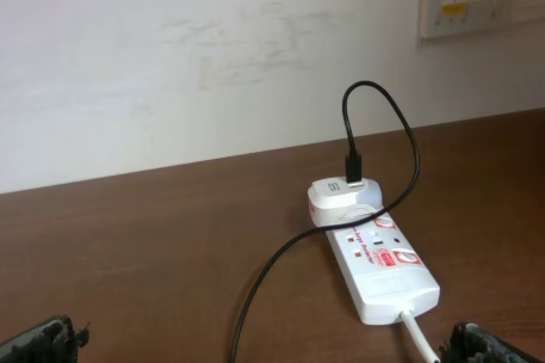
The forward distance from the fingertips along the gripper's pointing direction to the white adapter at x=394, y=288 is 0.174 m.
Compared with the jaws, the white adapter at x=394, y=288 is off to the right.
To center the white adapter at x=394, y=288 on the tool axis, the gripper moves 0.100 m right and 0.120 m down.
